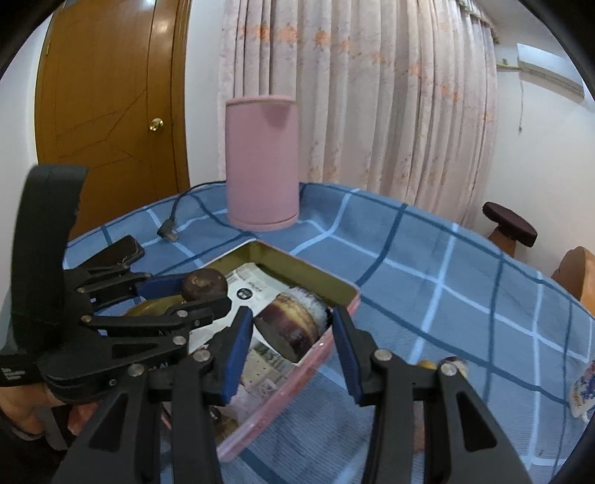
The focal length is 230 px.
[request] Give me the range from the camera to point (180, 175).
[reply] 95.2cm or so.
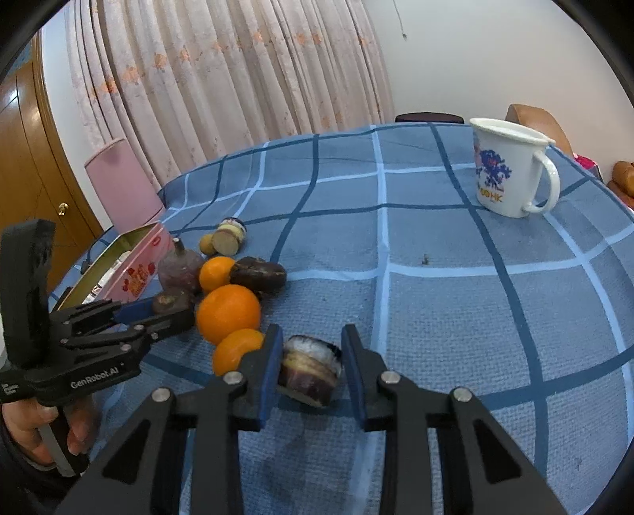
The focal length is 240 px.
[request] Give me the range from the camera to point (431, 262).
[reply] 18.0cm or so.
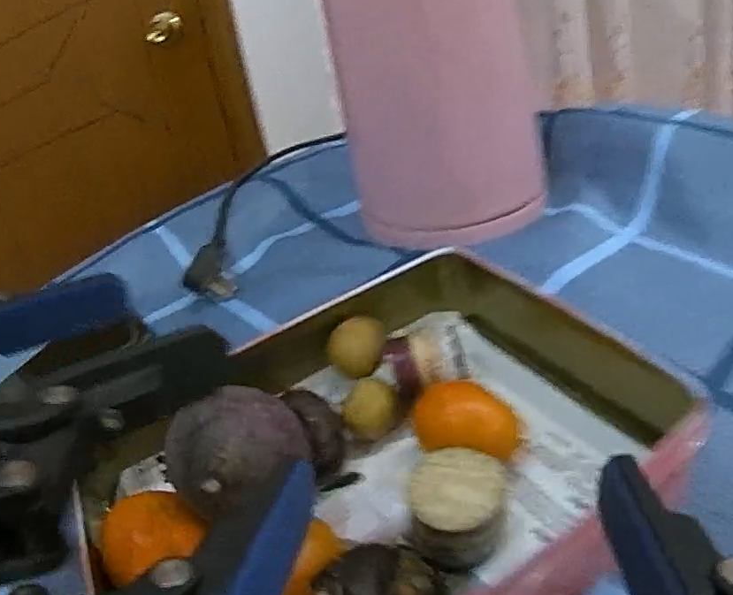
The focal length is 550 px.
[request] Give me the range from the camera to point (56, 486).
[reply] 7.8cm or so.
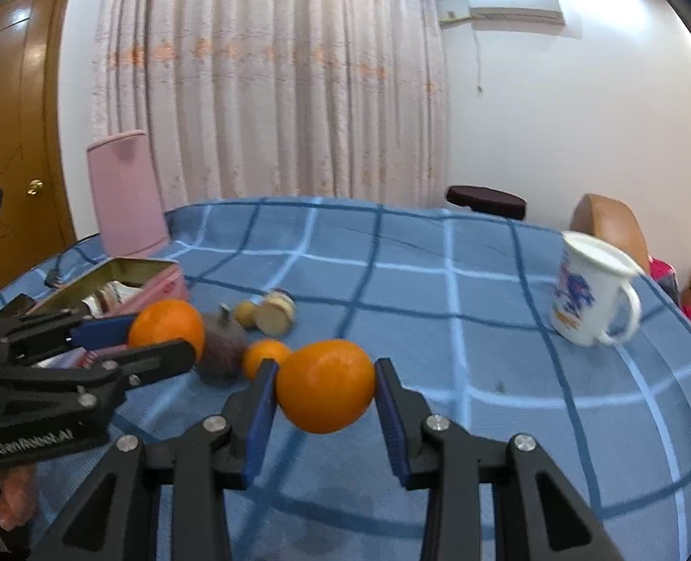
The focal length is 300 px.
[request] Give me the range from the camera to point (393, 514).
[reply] 12.3cm or so.
